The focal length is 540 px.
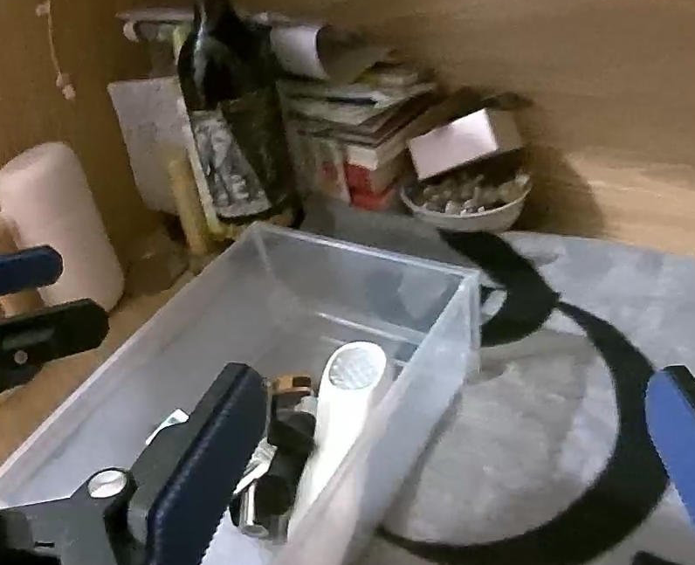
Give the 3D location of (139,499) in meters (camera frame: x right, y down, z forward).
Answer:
(-0.033, 0.033, 0.074)

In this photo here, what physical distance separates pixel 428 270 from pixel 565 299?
0.124 m

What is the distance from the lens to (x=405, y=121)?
1.378 feet

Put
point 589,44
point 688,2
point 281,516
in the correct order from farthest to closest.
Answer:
point 589,44
point 688,2
point 281,516

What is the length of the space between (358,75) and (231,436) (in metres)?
0.398

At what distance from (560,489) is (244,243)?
245 millimetres

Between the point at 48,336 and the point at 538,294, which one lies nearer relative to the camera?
the point at 48,336

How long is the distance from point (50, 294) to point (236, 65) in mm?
261

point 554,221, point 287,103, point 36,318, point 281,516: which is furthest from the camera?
point 554,221

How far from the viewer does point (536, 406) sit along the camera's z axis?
29.8 cm

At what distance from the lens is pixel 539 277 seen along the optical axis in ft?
1.250

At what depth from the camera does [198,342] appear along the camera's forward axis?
1.119 ft

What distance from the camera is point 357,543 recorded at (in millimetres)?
244

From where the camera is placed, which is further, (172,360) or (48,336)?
(172,360)

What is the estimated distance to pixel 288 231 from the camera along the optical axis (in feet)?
1.155

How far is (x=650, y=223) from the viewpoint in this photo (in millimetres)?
411

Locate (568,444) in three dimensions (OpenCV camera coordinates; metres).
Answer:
(0.118, 0.093, 0.272)

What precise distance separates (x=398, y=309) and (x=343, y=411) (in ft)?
0.269

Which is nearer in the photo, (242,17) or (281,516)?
(281,516)

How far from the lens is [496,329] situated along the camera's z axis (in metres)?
0.353

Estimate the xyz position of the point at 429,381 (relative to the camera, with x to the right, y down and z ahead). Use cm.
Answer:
(4.1, 5.1, 27.2)

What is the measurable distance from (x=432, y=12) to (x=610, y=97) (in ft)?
0.562

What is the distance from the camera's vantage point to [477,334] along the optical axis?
0.313 m
